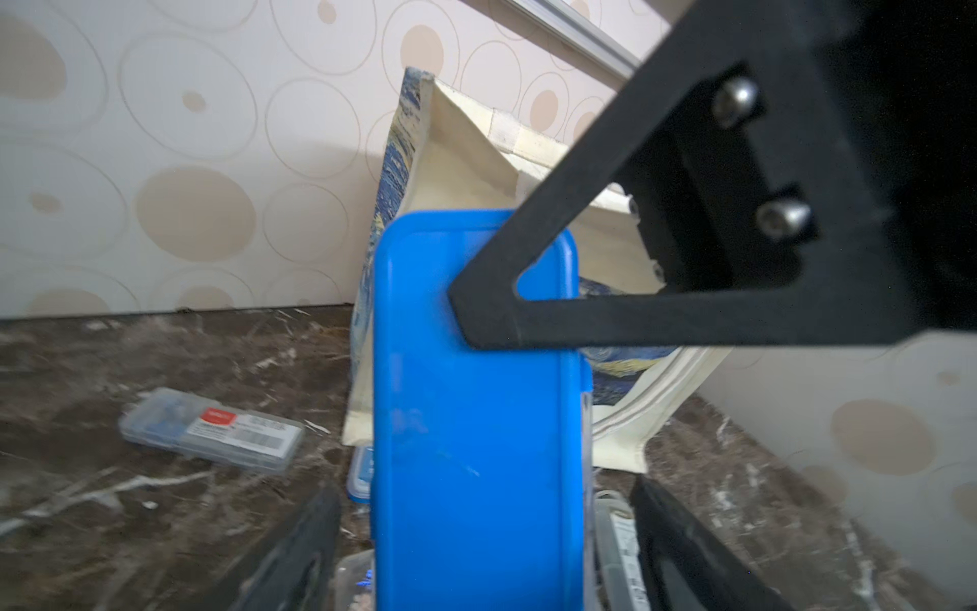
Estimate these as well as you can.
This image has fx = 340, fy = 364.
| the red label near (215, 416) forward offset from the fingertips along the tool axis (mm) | 155 |
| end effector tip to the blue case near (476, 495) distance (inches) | 0.8 |
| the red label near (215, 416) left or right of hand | left |
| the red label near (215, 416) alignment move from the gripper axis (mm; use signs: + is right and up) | (-227, -121) |
